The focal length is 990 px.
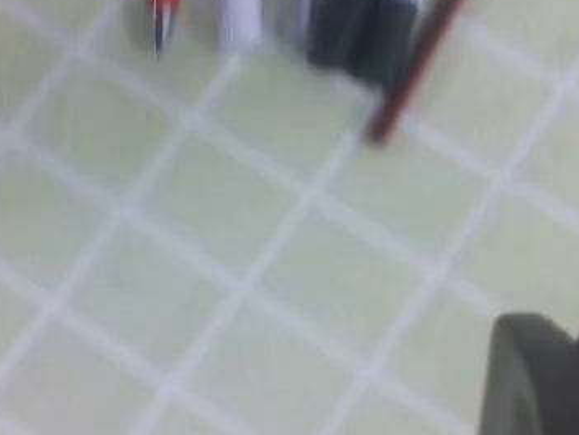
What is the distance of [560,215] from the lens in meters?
0.338

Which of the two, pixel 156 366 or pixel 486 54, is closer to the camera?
pixel 156 366

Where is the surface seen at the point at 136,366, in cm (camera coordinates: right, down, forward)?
(-4.9, 4.8, 31.7)

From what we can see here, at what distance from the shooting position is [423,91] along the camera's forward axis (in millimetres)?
345

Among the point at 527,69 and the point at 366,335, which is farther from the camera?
the point at 527,69

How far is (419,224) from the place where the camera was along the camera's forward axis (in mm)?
334

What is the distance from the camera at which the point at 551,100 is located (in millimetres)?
347

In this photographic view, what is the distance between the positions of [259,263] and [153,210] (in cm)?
4.0

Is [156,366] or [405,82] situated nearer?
[156,366]

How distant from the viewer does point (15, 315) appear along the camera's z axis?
31.8 centimetres

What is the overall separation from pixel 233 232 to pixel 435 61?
0.092m

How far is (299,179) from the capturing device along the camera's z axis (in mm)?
335

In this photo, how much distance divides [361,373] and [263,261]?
4.7 centimetres

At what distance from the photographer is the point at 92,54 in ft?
1.116

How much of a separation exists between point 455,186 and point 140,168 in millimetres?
105

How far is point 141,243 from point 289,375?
0.064 meters

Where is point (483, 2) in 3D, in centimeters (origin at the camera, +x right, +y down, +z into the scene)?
(6.7, -7.5, 35.4)

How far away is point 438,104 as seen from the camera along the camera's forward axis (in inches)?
13.56

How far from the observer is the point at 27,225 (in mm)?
325

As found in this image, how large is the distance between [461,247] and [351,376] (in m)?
0.056

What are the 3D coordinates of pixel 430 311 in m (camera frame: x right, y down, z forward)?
(0.045, 0.030, 0.328)
